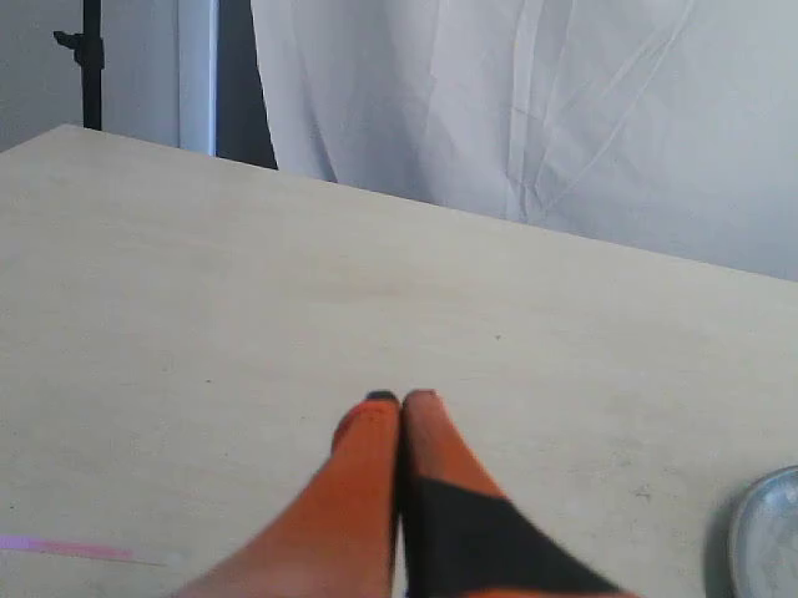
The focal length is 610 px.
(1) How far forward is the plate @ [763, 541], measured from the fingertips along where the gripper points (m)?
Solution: 0.164 m forward.
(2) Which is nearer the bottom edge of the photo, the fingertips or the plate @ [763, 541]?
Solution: The plate @ [763, 541] is closer to the bottom edge than the fingertips.
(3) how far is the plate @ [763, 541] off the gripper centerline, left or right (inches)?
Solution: That's 7.8 in to the right.
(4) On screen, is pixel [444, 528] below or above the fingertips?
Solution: In the 2D image, pixel [444, 528] is below the fingertips.
